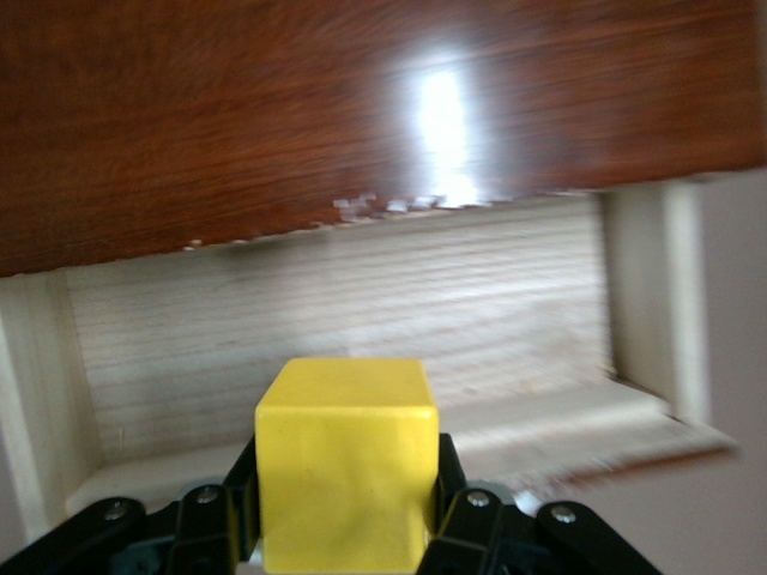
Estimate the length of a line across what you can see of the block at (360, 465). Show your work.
Actual size ≈ 4.9 cm
Edges: (258, 465), (436, 465)
Size in the image = 436 - 258 = 178 px
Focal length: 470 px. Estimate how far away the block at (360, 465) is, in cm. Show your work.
Distance = focal length * actual size / size in the image = 470 * 4.9 / 178 = 12.9 cm
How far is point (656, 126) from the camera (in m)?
0.176
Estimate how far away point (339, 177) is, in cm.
16.7
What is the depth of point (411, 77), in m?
0.167
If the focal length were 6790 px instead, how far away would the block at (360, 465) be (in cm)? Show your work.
Distance = focal length * actual size / size in the image = 6790 * 4.9 / 178 = 186.9 cm
